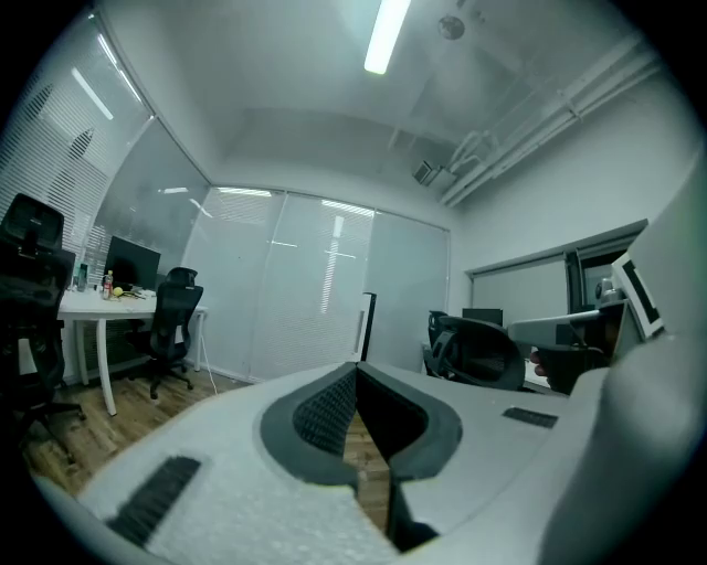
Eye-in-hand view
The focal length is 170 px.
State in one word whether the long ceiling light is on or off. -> On
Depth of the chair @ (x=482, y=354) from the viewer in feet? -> ~1 ft
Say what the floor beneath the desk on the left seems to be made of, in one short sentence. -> The floor seems to be made of wood or wood-look planks.
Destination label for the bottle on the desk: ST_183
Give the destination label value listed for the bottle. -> ST_183
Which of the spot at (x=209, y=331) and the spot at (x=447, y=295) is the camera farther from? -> The spot at (x=447, y=295)
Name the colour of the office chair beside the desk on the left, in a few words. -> Black
